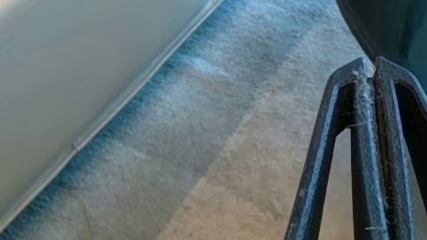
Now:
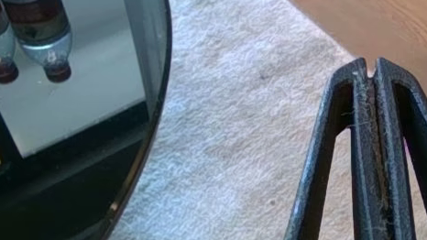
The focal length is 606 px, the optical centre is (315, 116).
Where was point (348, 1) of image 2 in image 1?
out of view
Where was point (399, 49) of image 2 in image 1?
out of view
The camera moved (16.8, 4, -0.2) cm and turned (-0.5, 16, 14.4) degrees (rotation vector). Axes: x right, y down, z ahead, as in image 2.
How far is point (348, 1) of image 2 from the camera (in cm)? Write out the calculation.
Match in image 1: out of view, so can't triangulate
Depth: about 132.7 cm
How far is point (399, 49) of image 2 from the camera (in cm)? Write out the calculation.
Match in image 1: out of view, so can't triangulate
Depth: about 122.5 cm
